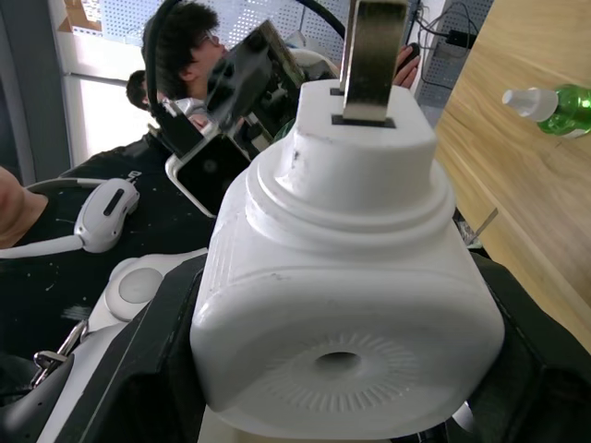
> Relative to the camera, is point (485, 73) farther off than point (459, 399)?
Yes.
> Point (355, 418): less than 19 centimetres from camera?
Yes.
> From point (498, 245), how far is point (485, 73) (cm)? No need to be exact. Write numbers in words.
Twenty-six centimetres.
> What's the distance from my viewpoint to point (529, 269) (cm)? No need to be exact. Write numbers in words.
Thirty-eight centimetres.
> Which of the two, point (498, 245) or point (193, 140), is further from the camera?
Point (498, 245).
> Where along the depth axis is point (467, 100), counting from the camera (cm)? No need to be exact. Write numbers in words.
Fifty-six centimetres.
